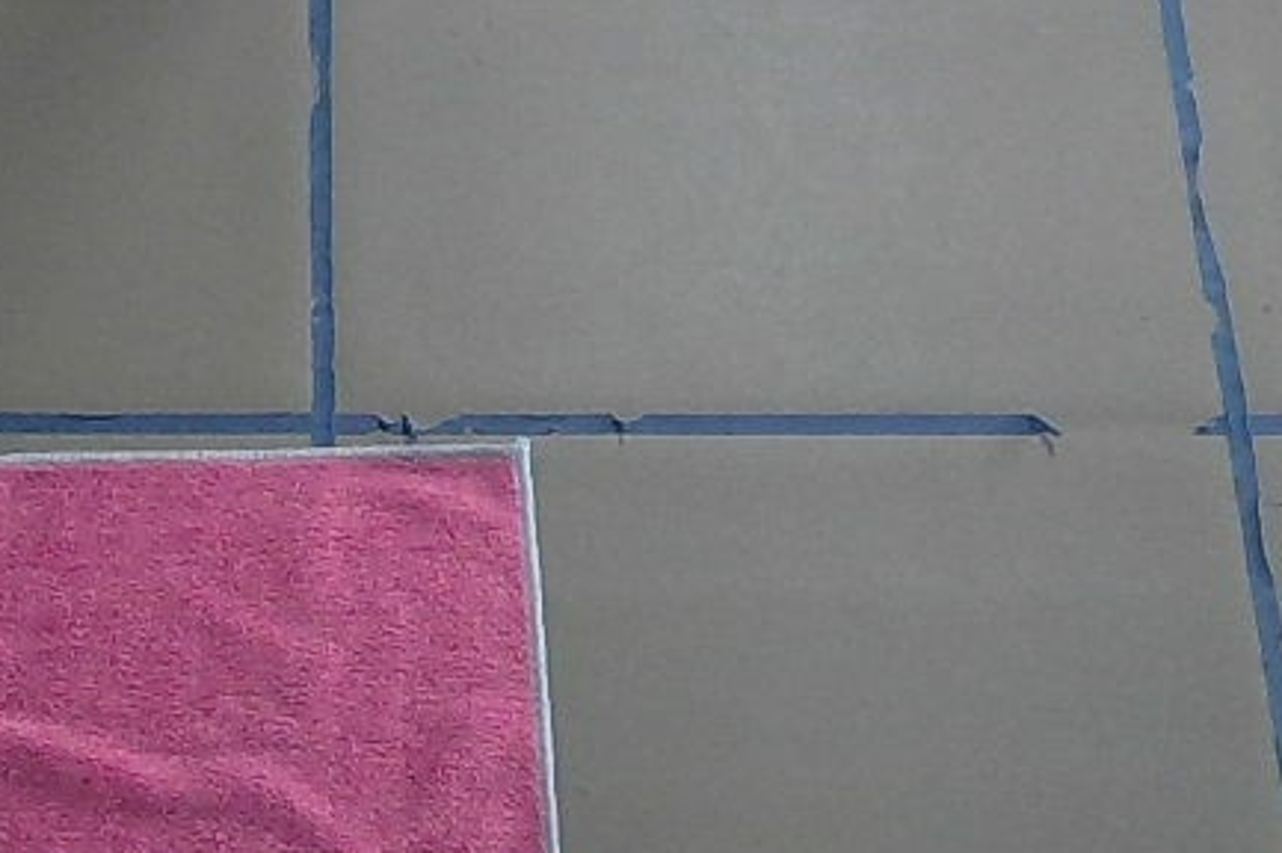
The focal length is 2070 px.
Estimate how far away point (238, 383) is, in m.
0.902
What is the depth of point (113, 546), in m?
0.870
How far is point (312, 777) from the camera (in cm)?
83.5
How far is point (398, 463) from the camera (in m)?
0.888
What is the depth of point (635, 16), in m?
0.975
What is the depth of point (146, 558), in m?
0.870
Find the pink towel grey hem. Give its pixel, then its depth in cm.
(229, 730), 84.4 cm
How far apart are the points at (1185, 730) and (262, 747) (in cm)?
38.0
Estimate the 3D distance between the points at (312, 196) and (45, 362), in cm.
14.4
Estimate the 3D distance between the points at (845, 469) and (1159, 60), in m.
0.271
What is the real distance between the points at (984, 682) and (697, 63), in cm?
32.5
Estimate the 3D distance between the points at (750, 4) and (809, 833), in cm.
40.7
